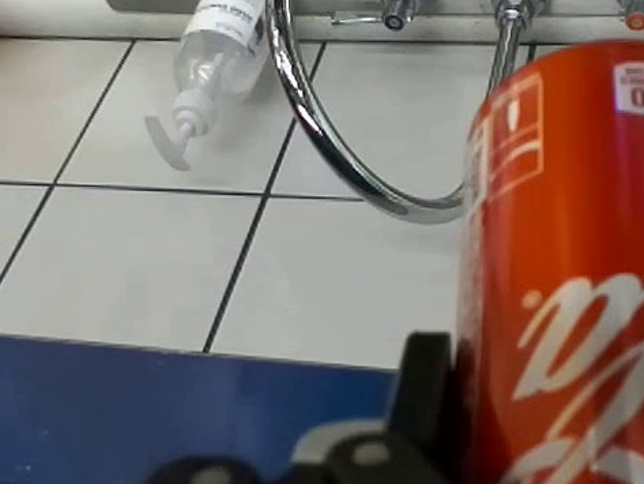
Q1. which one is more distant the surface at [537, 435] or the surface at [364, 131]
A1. the surface at [364, 131]

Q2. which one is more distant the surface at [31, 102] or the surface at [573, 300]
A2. the surface at [31, 102]

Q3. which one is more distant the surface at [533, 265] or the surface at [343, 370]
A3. the surface at [343, 370]

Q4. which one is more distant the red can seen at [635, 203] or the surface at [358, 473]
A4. the red can seen at [635, 203]

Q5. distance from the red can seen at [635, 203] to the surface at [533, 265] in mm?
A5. 18 mm

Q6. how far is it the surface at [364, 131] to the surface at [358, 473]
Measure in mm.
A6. 779 mm

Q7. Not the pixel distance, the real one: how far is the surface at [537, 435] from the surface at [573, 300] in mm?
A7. 20 mm

